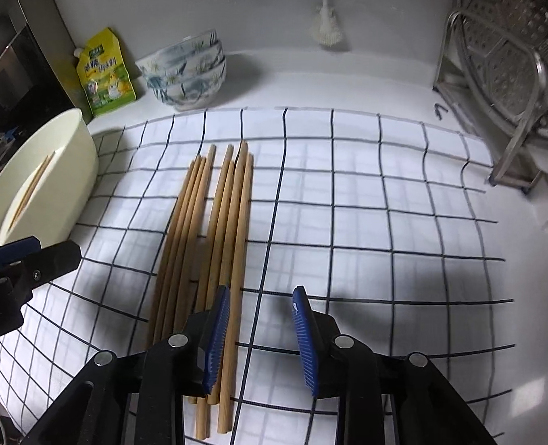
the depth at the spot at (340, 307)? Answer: The depth is 15.6 centimetres.
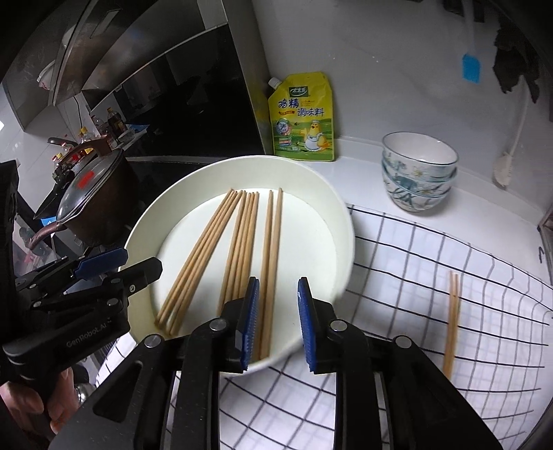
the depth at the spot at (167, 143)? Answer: The depth is 49.7 centimetres.
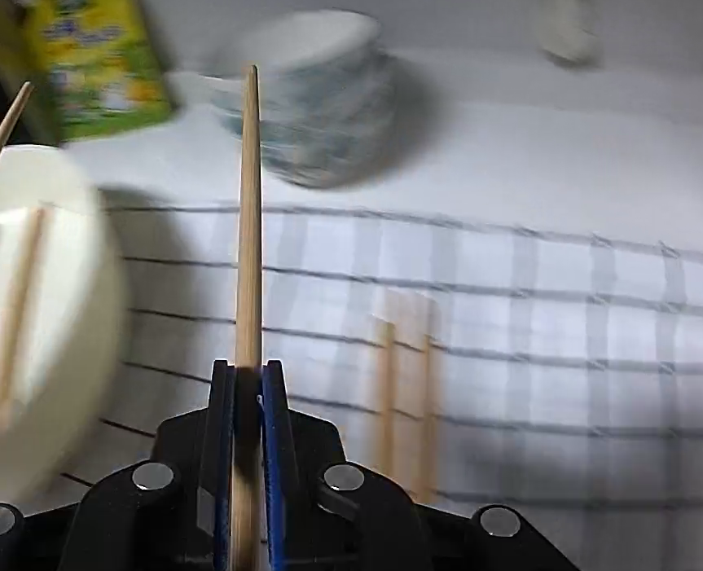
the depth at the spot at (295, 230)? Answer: The depth is 30.7 centimetres.
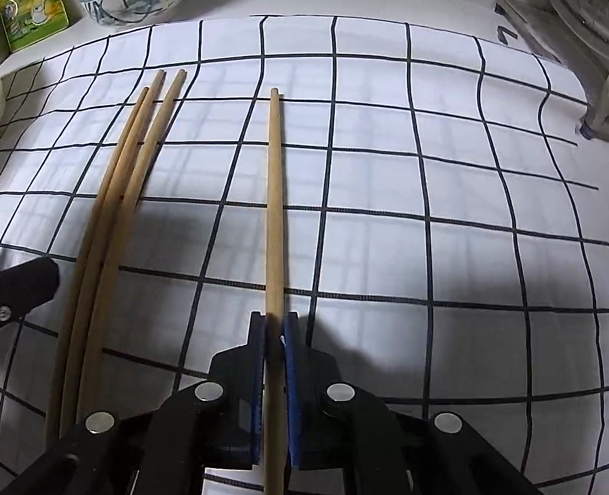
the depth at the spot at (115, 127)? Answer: The depth is 18.7 centimetres.
